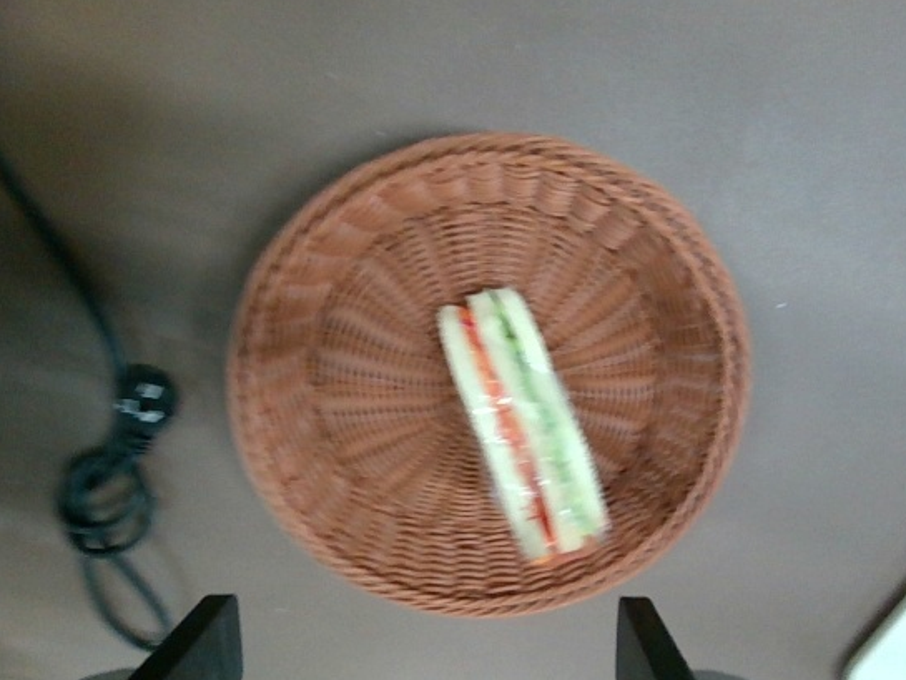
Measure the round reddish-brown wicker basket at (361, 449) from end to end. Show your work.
True size ≈ 28.9 cm
Edges: (228, 374), (747, 374)
Size in pixels = 747 - 228 = 519 px
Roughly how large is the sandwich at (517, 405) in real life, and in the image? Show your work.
True size ≈ 14.9 cm
Edges: (475, 294), (572, 551)
Size in pixels = √((572 - 475)² + (551 - 294)²) = 275 px
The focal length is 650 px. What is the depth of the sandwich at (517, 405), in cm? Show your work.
Distance from the camera = focal length × true size / size in pixels = 650 × 14.9 / 275 = 35.2 cm
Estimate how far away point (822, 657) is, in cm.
52.1
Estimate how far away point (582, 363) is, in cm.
39.8
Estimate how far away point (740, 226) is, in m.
0.388
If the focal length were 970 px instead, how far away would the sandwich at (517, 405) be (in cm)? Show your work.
Distance from the camera = focal length × true size / size in pixels = 970 × 14.9 / 275 = 52.6 cm
